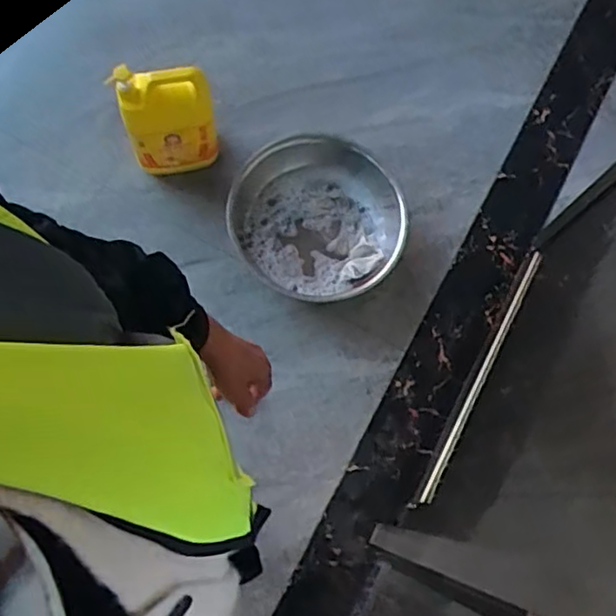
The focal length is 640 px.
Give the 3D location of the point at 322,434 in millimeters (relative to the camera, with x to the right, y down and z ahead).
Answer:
(32, 283, 1438)

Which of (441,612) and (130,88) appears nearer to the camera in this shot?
(441,612)

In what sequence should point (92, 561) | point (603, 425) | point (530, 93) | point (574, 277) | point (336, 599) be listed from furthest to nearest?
1. point (530, 93)
2. point (574, 277)
3. point (336, 599)
4. point (603, 425)
5. point (92, 561)

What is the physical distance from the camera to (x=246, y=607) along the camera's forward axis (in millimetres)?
1293

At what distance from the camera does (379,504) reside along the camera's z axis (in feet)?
4.55

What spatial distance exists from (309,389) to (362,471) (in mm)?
215

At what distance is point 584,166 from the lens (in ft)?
5.52

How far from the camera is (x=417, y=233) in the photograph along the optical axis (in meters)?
1.59

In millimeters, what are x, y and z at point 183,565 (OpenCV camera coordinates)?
(-59, 121, 304)

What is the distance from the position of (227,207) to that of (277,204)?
6.59 inches

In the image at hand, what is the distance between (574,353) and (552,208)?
0.42 meters

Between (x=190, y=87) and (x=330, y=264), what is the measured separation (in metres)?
0.51

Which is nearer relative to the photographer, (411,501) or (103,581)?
(103,581)

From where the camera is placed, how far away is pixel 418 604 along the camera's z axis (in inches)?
45.41

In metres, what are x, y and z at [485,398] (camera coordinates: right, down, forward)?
(0.397, 0.203, 1.436)

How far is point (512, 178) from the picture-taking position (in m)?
1.66

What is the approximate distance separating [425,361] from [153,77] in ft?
2.90

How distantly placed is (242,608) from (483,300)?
0.87m

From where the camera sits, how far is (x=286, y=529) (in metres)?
1.36

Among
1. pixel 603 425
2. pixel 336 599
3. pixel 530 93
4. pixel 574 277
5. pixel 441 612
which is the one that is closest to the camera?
pixel 603 425

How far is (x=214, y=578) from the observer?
344 mm

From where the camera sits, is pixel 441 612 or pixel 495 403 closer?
pixel 441 612

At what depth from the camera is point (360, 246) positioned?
156.0 centimetres
